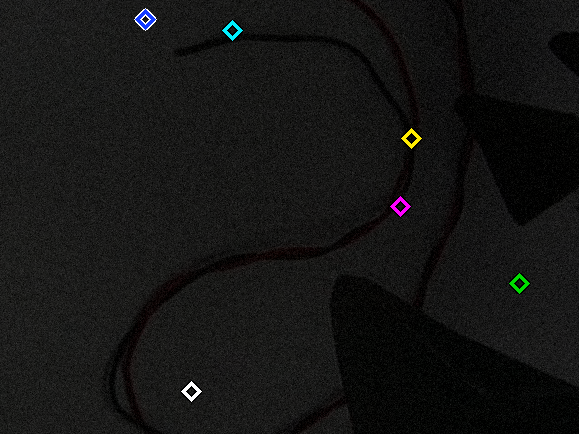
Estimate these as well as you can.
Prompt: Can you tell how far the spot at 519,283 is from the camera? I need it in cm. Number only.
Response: 58.6

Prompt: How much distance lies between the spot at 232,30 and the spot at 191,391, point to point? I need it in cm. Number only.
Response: 19.5

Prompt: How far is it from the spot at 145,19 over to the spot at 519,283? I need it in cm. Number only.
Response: 38.7

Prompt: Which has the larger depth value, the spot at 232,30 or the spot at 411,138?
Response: spot at 411,138

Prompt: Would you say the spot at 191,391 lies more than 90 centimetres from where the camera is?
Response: No

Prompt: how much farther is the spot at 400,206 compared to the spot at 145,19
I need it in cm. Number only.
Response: 15.4

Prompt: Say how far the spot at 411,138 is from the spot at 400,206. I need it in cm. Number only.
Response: 4.3

